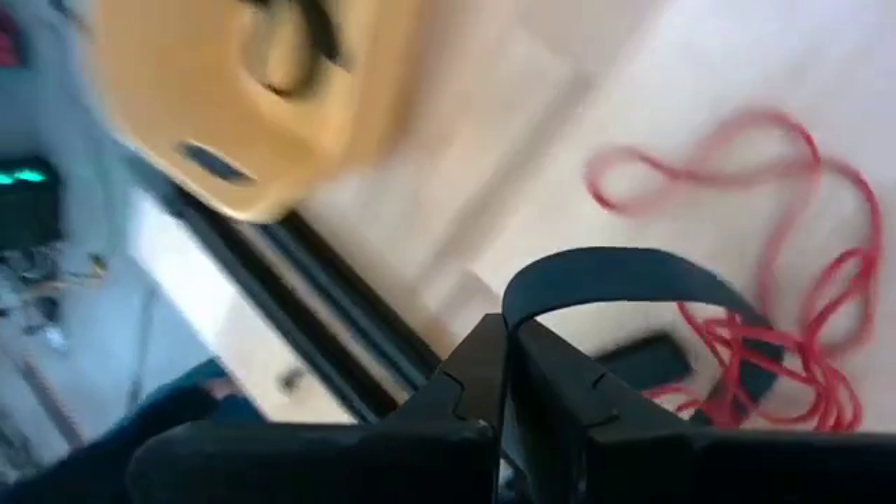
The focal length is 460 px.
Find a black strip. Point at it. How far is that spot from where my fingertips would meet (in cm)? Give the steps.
Where the fingertips would meet: at (494, 336), depth ≈ 11.0 cm
Black strip: at (384, 333), depth ≈ 25.1 cm
Forward = object depth - fingertip depth = 25.1 - 11.0 = 14.1 cm
Right of the fingertips ≈ -4.8 cm
Down from the fingertips ≈ 2.4 cm
Straight-line distance = √(forward² + right² + down²) = √(14.1² + (-4.8)² + 2.4²) = 15.1 cm
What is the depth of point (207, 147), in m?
0.226
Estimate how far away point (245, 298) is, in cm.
31.4
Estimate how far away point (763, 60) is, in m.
0.145
